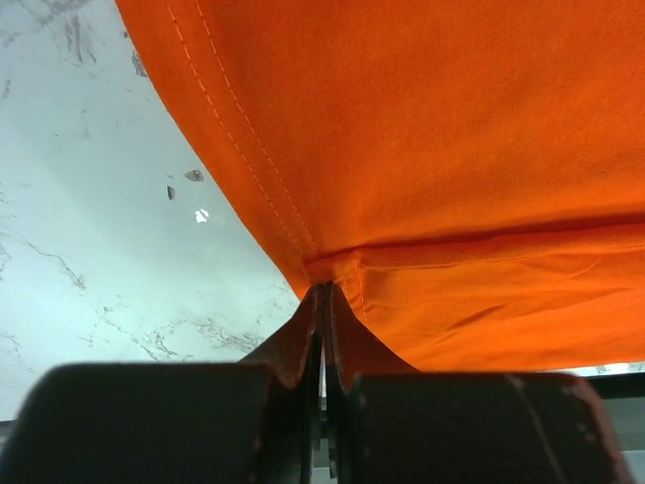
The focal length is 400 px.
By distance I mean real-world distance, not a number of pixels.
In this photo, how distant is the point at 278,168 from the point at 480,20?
0.07 meters

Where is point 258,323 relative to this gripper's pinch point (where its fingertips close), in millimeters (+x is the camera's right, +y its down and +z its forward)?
(-31, 19, 37)

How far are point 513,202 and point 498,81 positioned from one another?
0.04 meters

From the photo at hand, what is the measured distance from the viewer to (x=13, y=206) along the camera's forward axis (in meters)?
0.13

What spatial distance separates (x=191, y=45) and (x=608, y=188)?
12.4cm

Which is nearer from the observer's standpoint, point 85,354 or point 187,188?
point 187,188

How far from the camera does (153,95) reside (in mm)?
101

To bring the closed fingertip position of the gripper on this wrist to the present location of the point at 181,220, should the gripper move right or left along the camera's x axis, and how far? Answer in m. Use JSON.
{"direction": "left", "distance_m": 0.049}

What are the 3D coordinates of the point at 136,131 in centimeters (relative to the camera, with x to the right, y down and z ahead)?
(-5.3, -3.1, 10.9)

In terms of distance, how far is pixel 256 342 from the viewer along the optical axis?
0.20 m

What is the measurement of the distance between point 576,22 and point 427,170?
4.8 centimetres

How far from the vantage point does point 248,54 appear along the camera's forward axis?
93 millimetres

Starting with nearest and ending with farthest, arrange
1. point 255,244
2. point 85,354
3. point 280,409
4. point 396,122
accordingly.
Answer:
point 280,409, point 396,122, point 255,244, point 85,354

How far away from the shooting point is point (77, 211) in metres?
0.13

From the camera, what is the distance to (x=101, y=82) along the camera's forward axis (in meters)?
0.10

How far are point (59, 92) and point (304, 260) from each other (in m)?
0.09

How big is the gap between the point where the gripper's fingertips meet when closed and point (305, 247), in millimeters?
19

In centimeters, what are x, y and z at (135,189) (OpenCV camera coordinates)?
(-6.1, -1.7, 12.5)

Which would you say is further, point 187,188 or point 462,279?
point 462,279

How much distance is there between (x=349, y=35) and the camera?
3.48 inches

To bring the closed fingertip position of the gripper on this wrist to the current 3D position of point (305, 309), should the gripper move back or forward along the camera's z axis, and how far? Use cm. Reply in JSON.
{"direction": "back", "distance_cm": 3.5}

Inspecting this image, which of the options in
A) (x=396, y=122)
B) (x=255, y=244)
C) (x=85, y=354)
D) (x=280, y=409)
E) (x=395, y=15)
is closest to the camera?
(x=280, y=409)

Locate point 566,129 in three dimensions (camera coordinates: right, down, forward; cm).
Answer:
(6.4, -3.1, 10.5)

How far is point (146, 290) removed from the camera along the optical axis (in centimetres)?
16.6

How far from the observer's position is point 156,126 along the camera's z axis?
108 mm

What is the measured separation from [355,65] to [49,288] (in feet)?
0.51
